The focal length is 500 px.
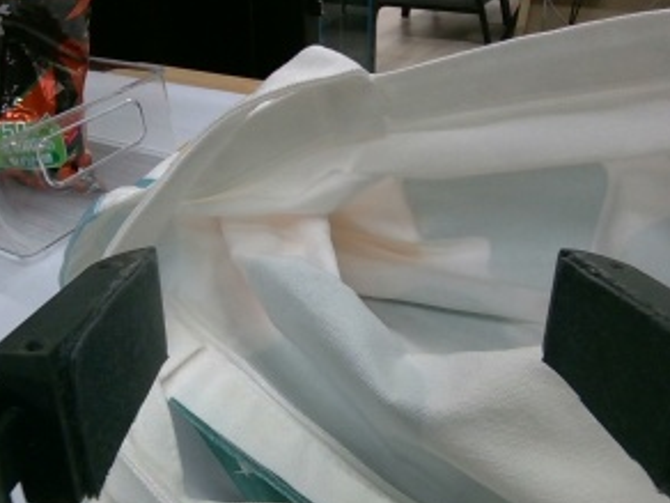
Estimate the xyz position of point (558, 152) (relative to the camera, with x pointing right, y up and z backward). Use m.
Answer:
(0.088, 0.039, -0.199)

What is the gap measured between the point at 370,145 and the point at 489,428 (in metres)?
0.12

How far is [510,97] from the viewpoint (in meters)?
0.19

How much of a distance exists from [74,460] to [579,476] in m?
0.13

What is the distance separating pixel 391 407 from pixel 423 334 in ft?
0.31

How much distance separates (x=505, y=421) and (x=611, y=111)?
0.400ft

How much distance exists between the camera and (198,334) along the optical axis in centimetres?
21.6

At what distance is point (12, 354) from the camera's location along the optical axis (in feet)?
0.21

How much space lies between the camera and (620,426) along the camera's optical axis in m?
0.08

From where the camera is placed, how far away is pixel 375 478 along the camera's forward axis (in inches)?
6.74

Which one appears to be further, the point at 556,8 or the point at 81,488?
the point at 556,8

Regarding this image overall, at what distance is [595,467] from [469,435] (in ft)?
0.12

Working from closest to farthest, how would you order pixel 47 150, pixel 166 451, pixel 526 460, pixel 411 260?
pixel 526 460
pixel 166 451
pixel 411 260
pixel 47 150

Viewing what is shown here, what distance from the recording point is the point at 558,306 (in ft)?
0.32

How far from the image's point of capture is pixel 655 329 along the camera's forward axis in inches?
2.90

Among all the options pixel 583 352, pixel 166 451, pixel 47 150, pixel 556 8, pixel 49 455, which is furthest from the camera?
pixel 556 8

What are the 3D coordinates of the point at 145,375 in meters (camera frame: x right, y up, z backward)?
(-0.036, -0.023, -0.093)

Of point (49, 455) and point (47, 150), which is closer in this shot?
point (49, 455)

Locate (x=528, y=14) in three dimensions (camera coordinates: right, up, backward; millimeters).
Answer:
(542, 661, -1406)

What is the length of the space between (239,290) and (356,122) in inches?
3.43

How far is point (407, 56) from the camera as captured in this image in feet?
10.13

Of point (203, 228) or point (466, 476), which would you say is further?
point (203, 228)

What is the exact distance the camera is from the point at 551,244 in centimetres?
23.5
